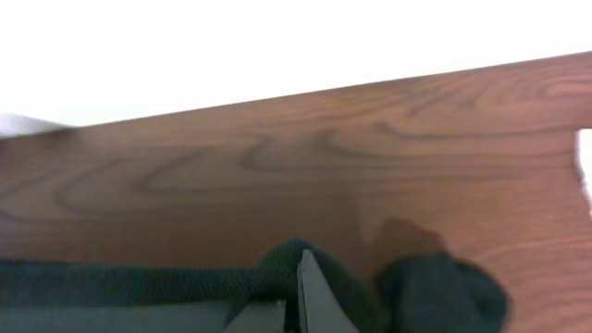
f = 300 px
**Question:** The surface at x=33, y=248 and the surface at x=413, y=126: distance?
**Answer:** ~47.0 cm

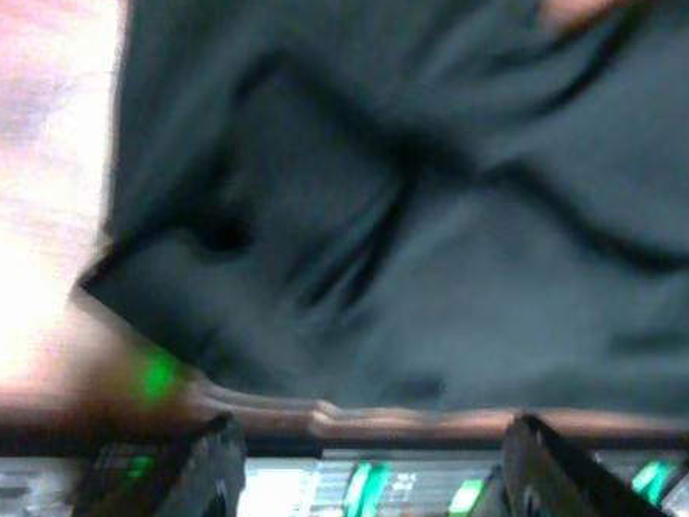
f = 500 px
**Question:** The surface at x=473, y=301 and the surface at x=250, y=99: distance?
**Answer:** ~14.9 cm

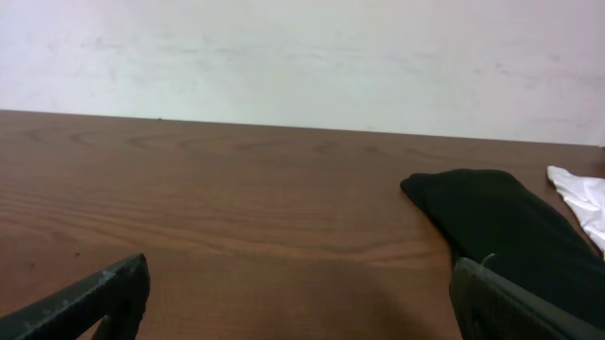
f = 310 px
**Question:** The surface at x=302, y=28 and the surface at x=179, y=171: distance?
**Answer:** ~31.6 cm

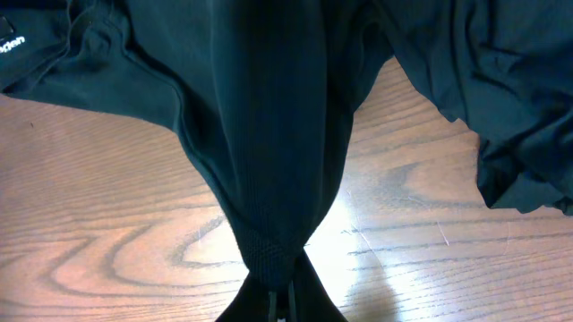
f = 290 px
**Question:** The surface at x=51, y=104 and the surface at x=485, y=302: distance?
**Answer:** ~47.8 cm

